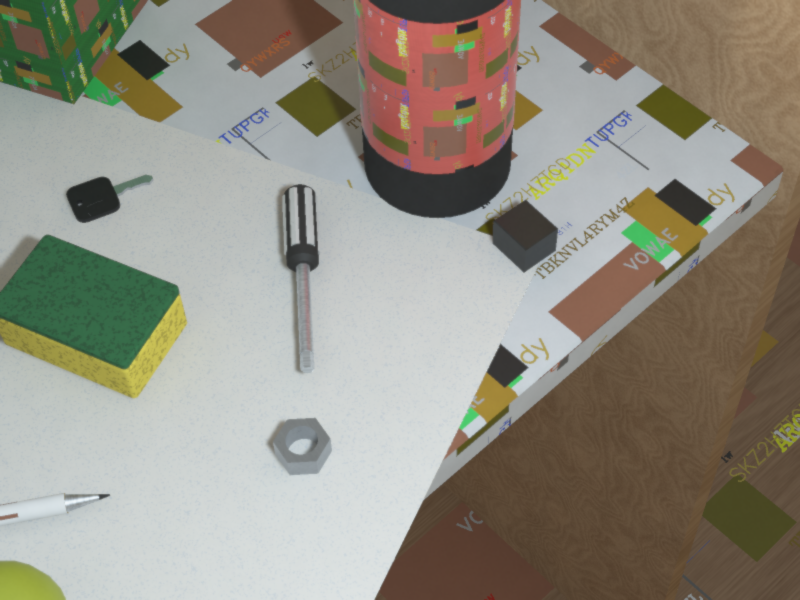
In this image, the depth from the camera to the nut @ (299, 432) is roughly 757 mm.
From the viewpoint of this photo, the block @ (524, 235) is 809 mm away.
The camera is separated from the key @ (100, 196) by 856 mm.
